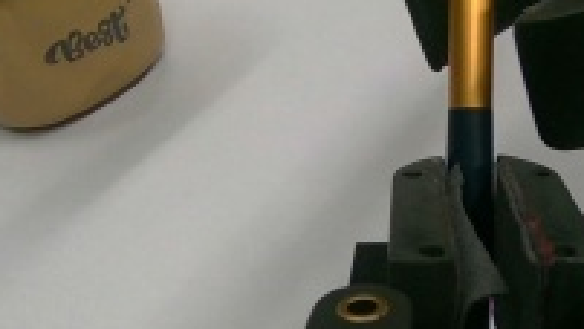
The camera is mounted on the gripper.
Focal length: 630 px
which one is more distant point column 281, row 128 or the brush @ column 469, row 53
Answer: point column 281, row 128
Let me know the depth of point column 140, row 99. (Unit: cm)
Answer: 27.4 cm
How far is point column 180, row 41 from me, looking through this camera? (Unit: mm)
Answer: 298 mm
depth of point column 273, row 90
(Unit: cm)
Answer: 27.4 cm
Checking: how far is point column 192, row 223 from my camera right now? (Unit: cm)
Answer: 23.1 cm
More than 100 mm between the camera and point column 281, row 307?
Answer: yes
